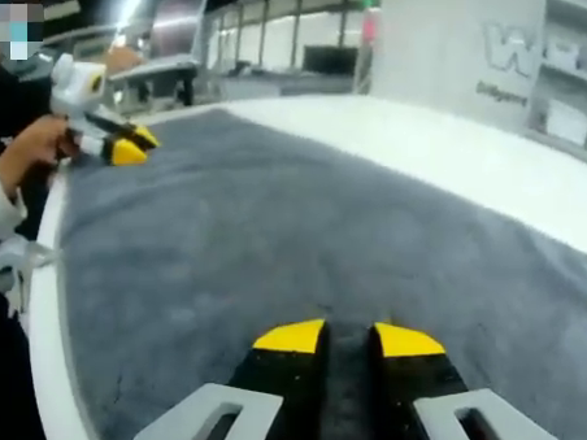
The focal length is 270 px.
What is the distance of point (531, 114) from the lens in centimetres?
140.2

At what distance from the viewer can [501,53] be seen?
5.231 ft

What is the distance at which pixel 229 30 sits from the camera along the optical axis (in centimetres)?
432.6

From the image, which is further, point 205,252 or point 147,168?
point 147,168

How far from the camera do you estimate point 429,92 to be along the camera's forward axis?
2.315 meters

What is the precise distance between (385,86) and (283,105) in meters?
2.497

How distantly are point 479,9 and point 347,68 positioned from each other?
1.879m

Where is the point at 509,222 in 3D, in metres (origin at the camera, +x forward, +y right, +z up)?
(0.204, 0.205, -0.007)

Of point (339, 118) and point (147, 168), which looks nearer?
point (147, 168)

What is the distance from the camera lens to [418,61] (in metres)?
2.262

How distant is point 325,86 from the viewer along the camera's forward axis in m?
2.514

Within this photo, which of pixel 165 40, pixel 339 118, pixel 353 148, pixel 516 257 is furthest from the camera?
pixel 165 40

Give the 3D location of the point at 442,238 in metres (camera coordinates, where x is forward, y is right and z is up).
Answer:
(0.186, 0.111, -0.016)

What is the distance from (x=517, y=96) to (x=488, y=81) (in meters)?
0.359

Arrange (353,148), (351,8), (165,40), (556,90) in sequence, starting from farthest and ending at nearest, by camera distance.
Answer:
(351,8)
(556,90)
(165,40)
(353,148)

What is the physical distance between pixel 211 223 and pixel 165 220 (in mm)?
40

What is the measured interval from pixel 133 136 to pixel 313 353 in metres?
0.385

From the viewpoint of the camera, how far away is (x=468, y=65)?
1901 mm

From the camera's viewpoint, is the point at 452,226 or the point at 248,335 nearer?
the point at 248,335

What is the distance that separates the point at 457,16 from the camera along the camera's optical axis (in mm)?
1734

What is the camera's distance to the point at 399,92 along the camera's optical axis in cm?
256.7

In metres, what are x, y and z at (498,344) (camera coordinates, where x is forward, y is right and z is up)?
(0.101, 0.100, -0.068)

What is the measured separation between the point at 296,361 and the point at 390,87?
312.2 cm
